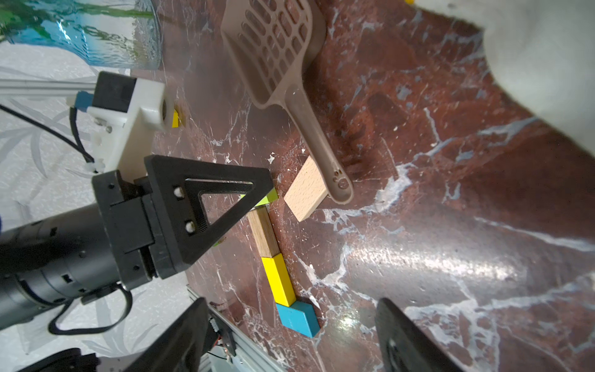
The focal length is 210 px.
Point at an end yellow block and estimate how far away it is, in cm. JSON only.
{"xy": [275, 267], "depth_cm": 26.0}
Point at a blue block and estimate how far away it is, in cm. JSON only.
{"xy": [298, 316], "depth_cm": 24.9}
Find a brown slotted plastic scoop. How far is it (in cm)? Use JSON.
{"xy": [273, 33], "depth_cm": 18.8}
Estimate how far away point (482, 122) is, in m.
0.10
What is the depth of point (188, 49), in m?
0.32
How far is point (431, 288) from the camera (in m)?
0.14
